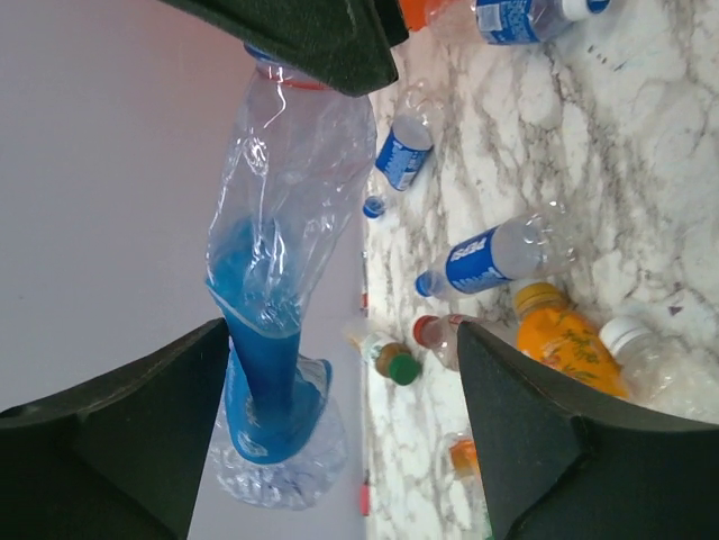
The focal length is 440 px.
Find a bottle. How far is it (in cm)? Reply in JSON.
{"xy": [533, 244], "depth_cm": 39.8}
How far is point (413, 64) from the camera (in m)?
0.62
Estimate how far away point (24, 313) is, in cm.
57.4
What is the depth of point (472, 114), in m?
0.51
